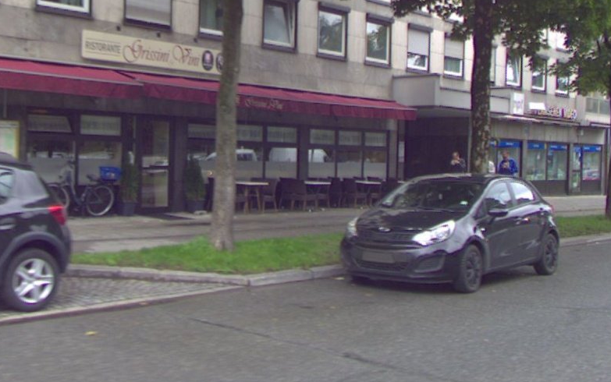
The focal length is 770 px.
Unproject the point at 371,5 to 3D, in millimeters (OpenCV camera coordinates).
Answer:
(1919, -5368, 23838)

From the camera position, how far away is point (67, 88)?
45.7 feet

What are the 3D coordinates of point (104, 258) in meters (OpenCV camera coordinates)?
(-2.70, 0.89, 10.22)

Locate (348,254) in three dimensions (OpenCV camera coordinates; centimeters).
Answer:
(54, 81, 1061)

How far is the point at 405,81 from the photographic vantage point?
2482 centimetres

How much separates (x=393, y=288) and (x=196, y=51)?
9.82 meters

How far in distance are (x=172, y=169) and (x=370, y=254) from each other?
8769mm

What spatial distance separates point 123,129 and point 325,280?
7.70 m

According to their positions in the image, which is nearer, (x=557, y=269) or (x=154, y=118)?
(x=557, y=269)

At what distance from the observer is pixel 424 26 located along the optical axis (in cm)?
2604

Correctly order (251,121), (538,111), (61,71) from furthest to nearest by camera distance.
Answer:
(538,111), (251,121), (61,71)

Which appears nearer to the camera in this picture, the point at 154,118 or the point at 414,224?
the point at 414,224

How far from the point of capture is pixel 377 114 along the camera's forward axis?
22.5 metres

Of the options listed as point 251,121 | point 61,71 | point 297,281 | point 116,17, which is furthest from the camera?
point 251,121

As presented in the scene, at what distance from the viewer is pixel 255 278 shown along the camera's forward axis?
1008 cm

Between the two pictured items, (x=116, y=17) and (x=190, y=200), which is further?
(x=190, y=200)

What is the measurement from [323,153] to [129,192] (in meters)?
11.1

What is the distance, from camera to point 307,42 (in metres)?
21.5

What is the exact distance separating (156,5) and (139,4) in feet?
1.71

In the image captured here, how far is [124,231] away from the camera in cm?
1347

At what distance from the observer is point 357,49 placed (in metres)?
23.4

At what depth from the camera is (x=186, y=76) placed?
17.7m

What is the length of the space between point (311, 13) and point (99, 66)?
7.63 m
